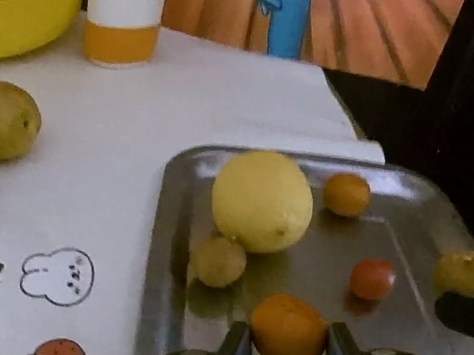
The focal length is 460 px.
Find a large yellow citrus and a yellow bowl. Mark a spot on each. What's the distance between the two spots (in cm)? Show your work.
Large yellow citrus: pixel (261, 193), depth ≈ 23.4 cm
Yellow bowl: pixel (13, 16), depth ≈ 32.2 cm
Difference in the image plane ≈ 28.9 cm
Depth difference = 32.2 - 23.4 = 8.8 cm
Straight-line distance = √(difference in the image plane² + depth difference²) = √(28.9² + 8.8²) = 30.2 cm
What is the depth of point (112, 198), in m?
0.27
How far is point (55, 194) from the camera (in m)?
0.26
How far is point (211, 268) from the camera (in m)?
0.22
